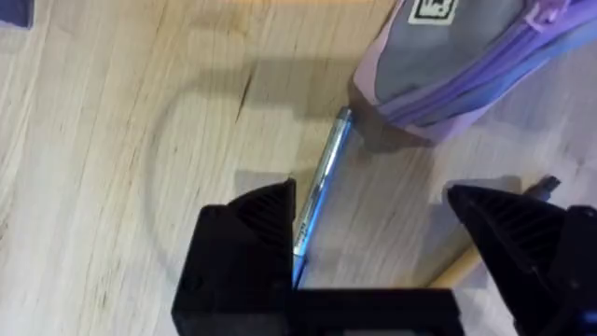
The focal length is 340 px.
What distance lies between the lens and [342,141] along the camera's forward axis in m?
0.215

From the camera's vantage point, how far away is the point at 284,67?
21.5 cm

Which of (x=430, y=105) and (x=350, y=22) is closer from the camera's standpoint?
(x=430, y=105)

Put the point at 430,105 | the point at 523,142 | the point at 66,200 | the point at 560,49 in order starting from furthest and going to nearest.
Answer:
the point at 66,200, the point at 523,142, the point at 430,105, the point at 560,49

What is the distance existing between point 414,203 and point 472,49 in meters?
0.110

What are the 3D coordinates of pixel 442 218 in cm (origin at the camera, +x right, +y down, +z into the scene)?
(9.3, 3.0, 21.6)

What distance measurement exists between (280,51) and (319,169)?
78mm

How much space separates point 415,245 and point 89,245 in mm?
222

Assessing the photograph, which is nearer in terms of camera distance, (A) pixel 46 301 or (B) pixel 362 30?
(B) pixel 362 30

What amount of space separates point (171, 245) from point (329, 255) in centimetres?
10.8

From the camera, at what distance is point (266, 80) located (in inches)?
8.53

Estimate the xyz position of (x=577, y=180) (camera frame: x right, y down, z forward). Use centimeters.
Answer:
(17.3, 0.5, 20.8)

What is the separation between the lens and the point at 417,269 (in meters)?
0.220

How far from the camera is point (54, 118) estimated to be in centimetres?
23.0

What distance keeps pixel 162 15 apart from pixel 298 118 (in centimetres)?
10.9

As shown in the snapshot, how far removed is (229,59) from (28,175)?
0.162 metres

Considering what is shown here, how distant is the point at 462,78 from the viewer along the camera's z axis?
0.441ft

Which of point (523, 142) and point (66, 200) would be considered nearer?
point (523, 142)

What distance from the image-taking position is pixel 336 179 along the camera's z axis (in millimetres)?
219

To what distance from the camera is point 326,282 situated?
226 millimetres

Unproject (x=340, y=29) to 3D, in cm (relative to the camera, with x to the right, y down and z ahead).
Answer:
(2.7, -8.8, 21.0)

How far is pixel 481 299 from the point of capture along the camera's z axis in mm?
219

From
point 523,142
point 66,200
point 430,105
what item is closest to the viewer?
point 430,105
